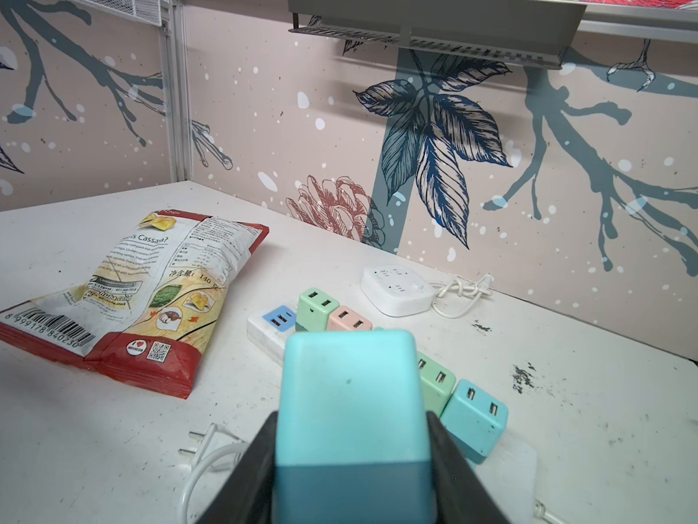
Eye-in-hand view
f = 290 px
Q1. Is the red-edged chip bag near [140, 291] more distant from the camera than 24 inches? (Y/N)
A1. N

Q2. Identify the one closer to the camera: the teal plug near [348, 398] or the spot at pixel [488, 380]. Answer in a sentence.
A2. In the comparison between the teal plug near [348, 398] and the spot at pixel [488, 380], the closer to the camera is the teal plug near [348, 398].

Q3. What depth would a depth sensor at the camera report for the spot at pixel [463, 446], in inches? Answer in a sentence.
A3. The camera sees the spot at pixel [463, 446] at a depth of 9.2 inches.

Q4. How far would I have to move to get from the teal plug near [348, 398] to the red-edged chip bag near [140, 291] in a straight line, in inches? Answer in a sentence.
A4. The estimated distance from the red-edged chip bag near [140, 291] to the teal plug near [348, 398] is 13.7 inches.

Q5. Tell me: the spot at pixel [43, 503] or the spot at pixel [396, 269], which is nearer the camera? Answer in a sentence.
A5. Comparing the spot at pixel [43, 503] with the spot at pixel [396, 269], the nearer to the camera is the spot at pixel [43, 503].

